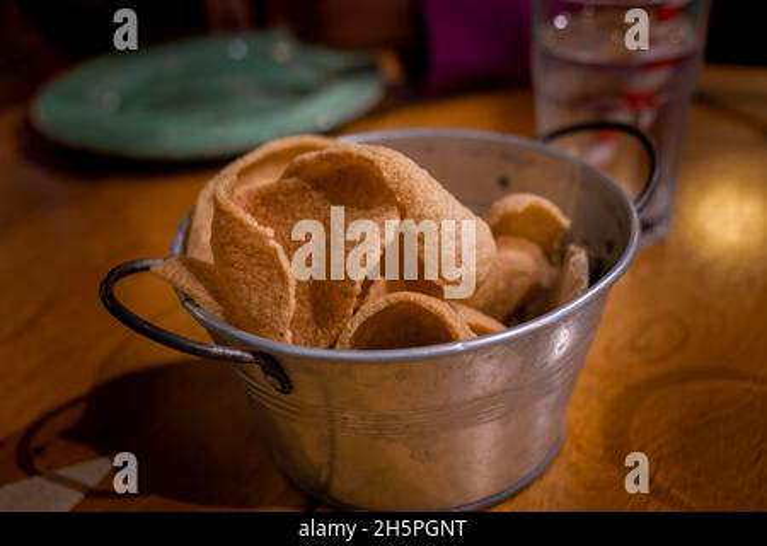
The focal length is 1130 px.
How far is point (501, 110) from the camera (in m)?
0.749
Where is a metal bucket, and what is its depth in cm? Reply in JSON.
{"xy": [433, 389], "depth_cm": 37.5}
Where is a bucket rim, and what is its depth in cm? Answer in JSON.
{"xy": [440, 347], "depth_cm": 35.7}
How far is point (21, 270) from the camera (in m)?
0.598
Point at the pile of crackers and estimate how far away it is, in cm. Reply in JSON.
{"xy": [362, 306], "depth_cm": 39.9}
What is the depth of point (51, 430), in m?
0.472
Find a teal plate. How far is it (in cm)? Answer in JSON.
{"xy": [207, 96], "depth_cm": 81.8}
